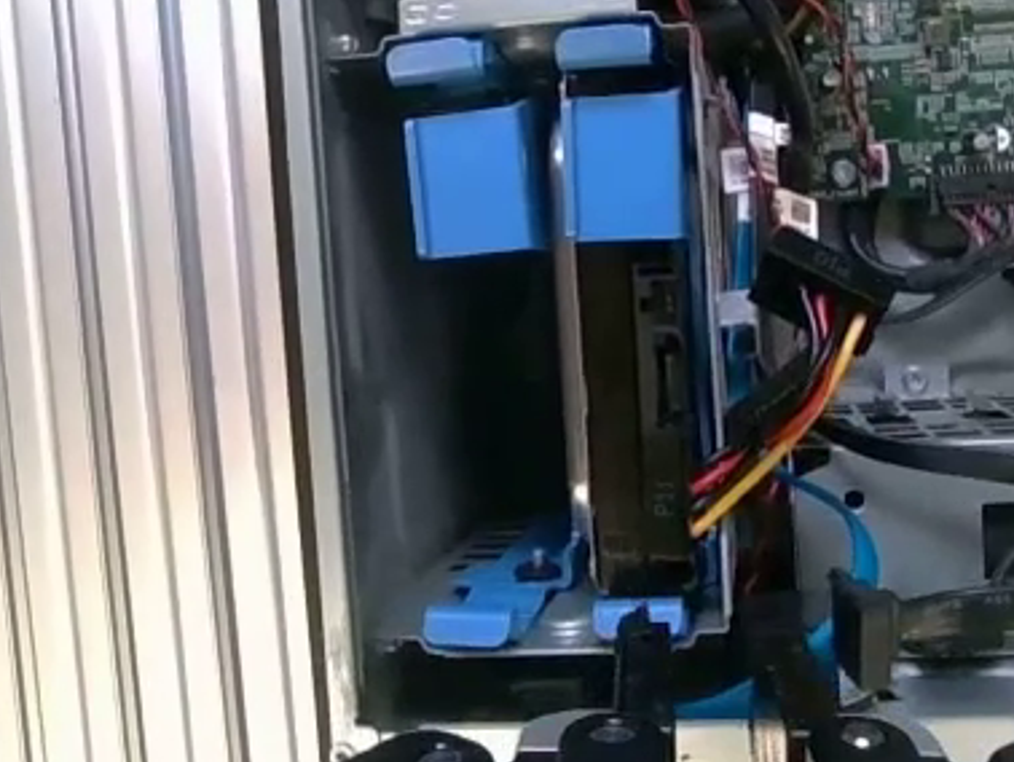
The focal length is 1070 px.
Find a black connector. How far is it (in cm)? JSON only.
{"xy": [800, 264], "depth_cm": 18.3}
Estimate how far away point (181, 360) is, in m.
0.370
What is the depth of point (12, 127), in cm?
37.4
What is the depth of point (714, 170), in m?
0.219
